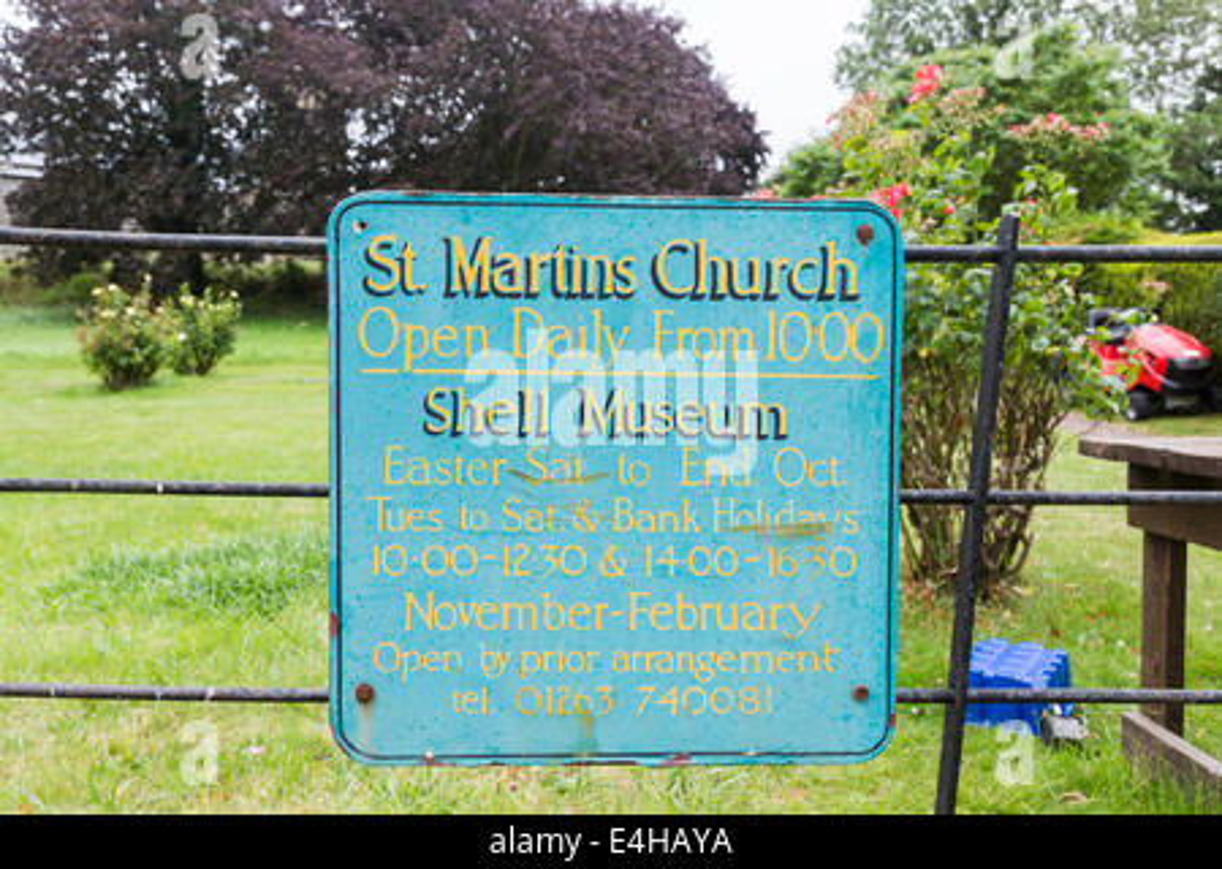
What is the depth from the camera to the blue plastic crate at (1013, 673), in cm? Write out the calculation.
Opposite edges: (969, 685), (1071, 685)
Real size across the view ≈ 26.9 cm
Size in the image = 1071 − 969 = 102 px
Focal length ≈ 920 px
Depth = focal length × real size ÷ size in the image = 920 × 26.9 ÷ 102 = 242.6 cm
